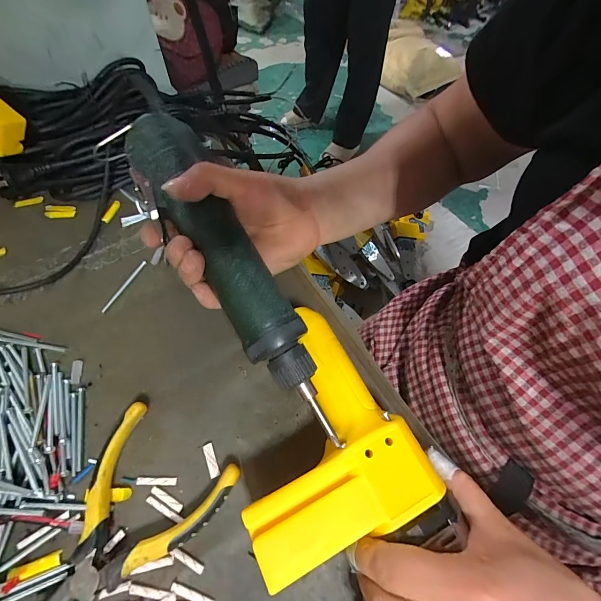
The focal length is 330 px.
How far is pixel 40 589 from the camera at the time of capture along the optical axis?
0.20m

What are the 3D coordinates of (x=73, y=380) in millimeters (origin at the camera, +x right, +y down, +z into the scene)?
(-187, 66, 271)

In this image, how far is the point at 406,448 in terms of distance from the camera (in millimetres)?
200

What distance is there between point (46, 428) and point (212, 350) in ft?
0.43

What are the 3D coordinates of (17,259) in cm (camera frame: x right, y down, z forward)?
(-29.0, -4.2, 33.5)

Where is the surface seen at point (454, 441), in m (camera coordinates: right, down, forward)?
(0.147, 0.134, 0.311)

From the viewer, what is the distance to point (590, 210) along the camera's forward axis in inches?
6.57

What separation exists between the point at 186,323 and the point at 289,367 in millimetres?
142

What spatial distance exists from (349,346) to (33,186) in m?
0.38

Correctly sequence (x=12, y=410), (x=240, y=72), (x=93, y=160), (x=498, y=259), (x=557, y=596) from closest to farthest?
(x=557, y=596) < (x=498, y=259) < (x=12, y=410) < (x=93, y=160) < (x=240, y=72)

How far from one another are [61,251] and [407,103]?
1.96m

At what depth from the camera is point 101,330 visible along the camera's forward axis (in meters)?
0.30

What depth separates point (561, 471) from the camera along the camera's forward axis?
0.748 feet

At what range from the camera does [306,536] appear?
181 mm

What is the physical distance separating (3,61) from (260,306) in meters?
0.45

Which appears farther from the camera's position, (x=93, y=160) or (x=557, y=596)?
(x=93, y=160)

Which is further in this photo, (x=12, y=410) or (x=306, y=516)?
(x=12, y=410)

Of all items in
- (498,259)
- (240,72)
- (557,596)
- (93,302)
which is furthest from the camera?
(240,72)

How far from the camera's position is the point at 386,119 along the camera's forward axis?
5.675 ft

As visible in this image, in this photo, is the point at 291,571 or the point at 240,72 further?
the point at 240,72

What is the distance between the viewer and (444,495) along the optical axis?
0.622ft

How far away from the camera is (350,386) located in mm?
230

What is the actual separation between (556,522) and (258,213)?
0.34 m
